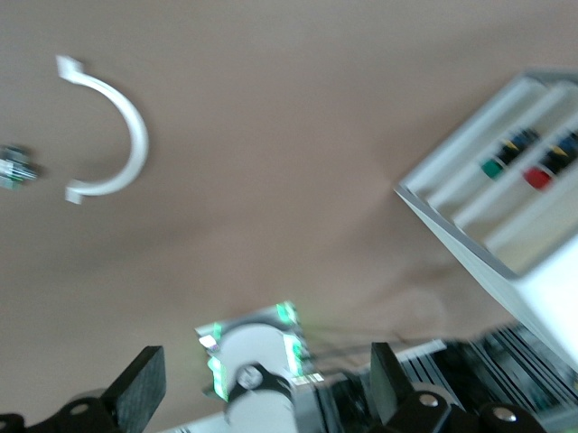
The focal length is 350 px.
**Question:** The surface at (219, 415) and the surface at (368, 279): which is further from the camera?
**Answer:** the surface at (219, 415)

**Question:** Calculate the distance from the surface at (89, 350) to the surface at (362, 108). In inches, please.
**Answer:** 25.7 inches

**Question:** distance from the surface at (219, 415) to the surface at (198, 21), in inches?
**Answer:** 31.3 inches

**Question:** how far away is the surface at (362, 108) from the camera in this shot
In inches, please.
**Answer:** 21.0 inches

**Question:** farther from camera: the surface at (89, 350) or the surface at (198, 21)?
**Answer:** the surface at (89, 350)

**Question:** Quick one: depth of the surface at (430, 126), in inches?
**Answer:** 22.3 inches

